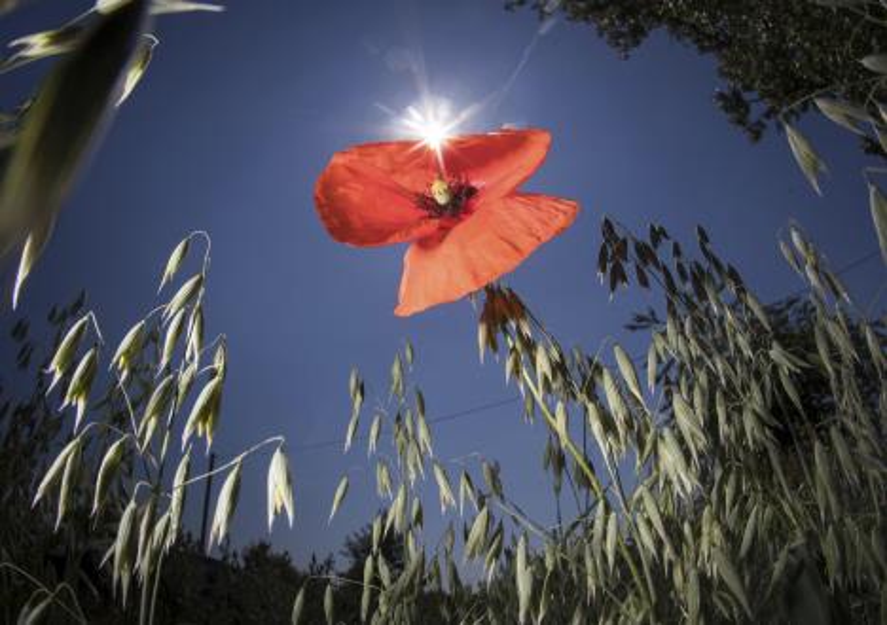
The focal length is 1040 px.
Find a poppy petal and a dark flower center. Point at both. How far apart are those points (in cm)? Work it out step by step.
Poppy petal: pixel (480, 249), depth ≈ 26.6 cm
Dark flower center: pixel (446, 197), depth ≈ 28.3 cm
Offset across the image ≈ 1.7 cm
Depth offset = 28.3 - 26.6 = 1.7 cm
Total distance = sqrt(offset across the image^2 + depth offset^2) = sqrt(1.7^2 + 1.7^2) = 2.4 cm
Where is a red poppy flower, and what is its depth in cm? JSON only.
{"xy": [444, 209], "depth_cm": 29.5}
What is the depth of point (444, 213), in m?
0.295
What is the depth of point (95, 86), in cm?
11.3
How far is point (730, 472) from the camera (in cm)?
28.1
